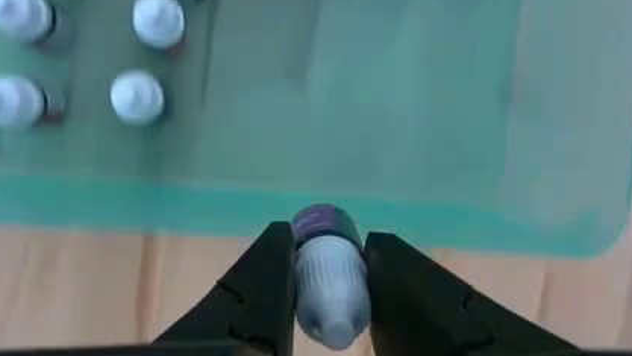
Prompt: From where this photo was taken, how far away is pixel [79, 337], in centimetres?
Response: 21.0 cm

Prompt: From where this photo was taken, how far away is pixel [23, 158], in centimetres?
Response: 19.8 cm

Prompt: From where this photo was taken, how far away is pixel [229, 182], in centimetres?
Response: 21.4 cm

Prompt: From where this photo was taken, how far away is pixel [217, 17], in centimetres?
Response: 20.5 cm

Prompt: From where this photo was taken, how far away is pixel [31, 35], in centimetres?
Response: 16.3 cm

